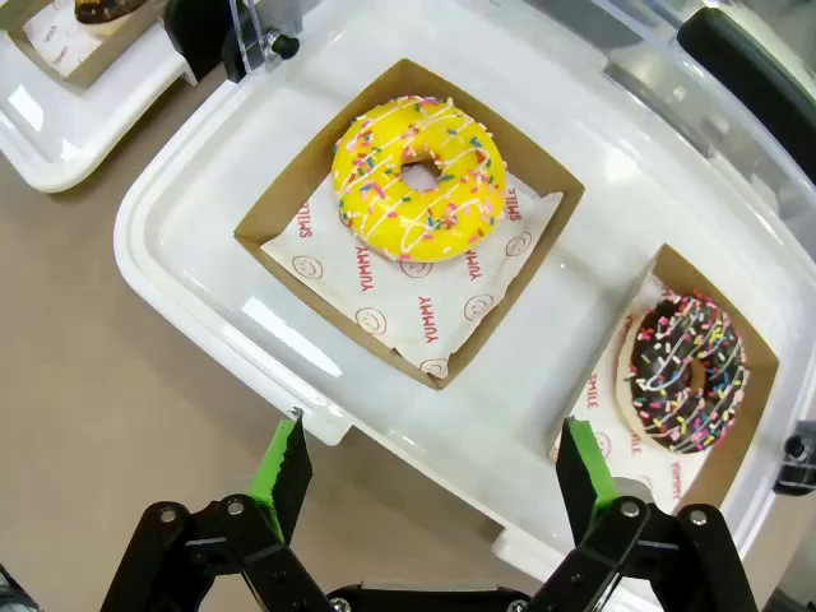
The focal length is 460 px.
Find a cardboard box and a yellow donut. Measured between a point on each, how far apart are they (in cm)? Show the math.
Cardboard box: pixel (528, 160), depth ~ 25.3 cm
Yellow donut: pixel (431, 223), depth ~ 22.5 cm
Offset in the image plane ~ 7.3 cm
Depth offset = 25.3 - 22.5 = 2.8 cm
Distance = sqrt(offset in the image plane**2 + depth offset**2) = sqrt(7.3**2 + 2.8**2) = 7.8 cm
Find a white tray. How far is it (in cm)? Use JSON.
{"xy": [472, 434], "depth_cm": 24.1}
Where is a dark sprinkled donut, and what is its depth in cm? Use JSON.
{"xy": [681, 366], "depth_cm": 22.5}
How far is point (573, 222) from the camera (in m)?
0.270
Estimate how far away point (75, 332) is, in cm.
22.9
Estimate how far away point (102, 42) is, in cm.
23.1
